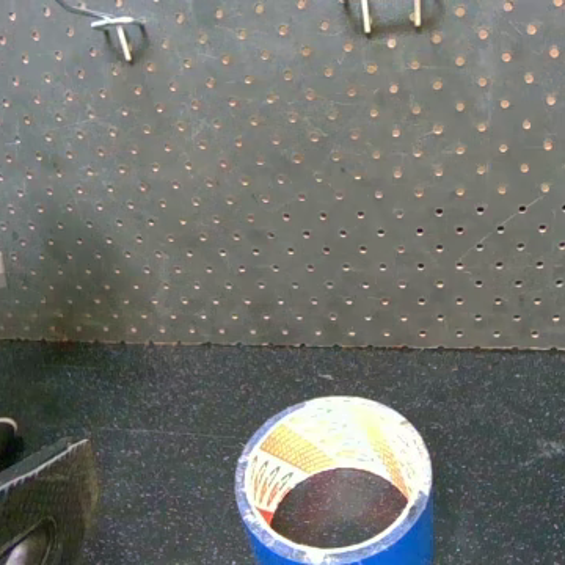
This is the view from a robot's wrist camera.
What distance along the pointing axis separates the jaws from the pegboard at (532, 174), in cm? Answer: Close to 23.1 cm.
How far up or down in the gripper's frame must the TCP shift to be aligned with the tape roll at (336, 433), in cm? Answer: Go 12.3 cm down.
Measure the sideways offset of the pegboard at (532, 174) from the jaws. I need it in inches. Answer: 4.4 in to the right or so.
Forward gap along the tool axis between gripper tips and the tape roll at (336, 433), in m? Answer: Looks like 0.129 m.
